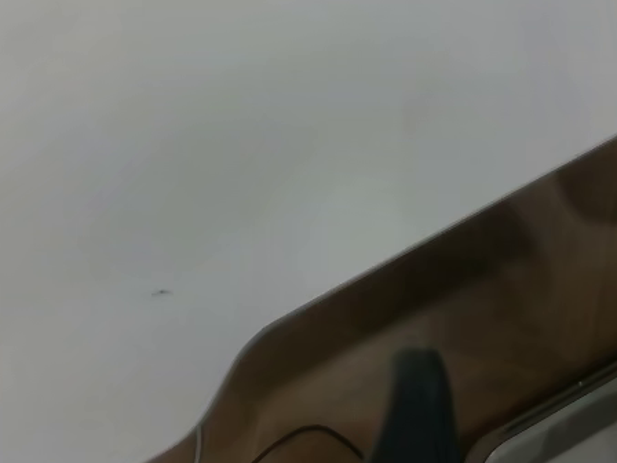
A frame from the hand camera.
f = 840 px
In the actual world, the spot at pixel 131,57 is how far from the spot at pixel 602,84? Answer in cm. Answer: 20.1 centimeters.
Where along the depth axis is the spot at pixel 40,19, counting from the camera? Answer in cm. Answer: 36.8 centimeters.
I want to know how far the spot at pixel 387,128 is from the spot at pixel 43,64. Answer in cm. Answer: 14.9 centimeters.
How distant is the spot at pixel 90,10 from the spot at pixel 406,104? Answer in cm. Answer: 14.3 centimeters.
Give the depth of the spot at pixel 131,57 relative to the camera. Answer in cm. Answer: 36.5 centimeters.
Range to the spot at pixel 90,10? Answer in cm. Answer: 37.0 centimeters.
